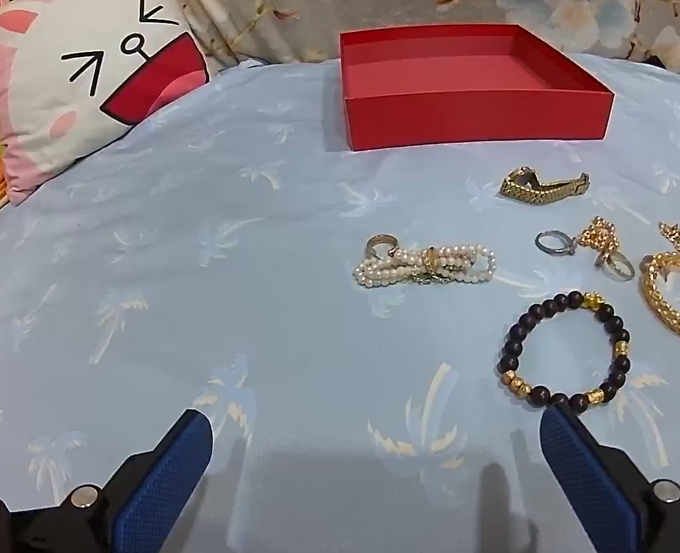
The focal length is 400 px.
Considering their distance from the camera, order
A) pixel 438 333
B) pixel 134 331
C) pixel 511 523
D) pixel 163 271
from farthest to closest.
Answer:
pixel 163 271, pixel 134 331, pixel 438 333, pixel 511 523

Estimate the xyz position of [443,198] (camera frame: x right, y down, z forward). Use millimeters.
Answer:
(66, -51, 253)

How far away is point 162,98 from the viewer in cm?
49.8

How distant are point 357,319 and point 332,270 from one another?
3.7 cm

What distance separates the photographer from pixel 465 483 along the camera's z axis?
4.76 inches

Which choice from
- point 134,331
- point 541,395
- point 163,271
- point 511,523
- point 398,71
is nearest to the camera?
point 511,523

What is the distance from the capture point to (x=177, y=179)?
335mm

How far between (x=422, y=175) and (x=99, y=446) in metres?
0.26

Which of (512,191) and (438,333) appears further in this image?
(512,191)

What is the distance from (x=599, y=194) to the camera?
24.2 cm

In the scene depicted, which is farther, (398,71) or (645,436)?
(398,71)

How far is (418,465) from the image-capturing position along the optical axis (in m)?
0.13

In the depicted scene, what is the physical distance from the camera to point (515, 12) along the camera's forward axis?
1.540 feet

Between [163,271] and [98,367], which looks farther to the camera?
[163,271]

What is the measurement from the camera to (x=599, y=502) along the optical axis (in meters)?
0.07

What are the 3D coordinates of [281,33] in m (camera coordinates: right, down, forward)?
(-0.102, -0.396, 0.572)

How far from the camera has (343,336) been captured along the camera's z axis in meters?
0.18

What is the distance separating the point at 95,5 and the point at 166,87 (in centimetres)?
18.5

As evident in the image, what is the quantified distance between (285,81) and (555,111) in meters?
0.35

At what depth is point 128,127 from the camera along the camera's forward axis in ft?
1.57

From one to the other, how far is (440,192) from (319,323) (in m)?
0.13

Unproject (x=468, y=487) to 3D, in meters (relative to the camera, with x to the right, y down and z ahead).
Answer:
(0.043, 0.072, 0.119)

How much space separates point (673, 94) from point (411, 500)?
574mm
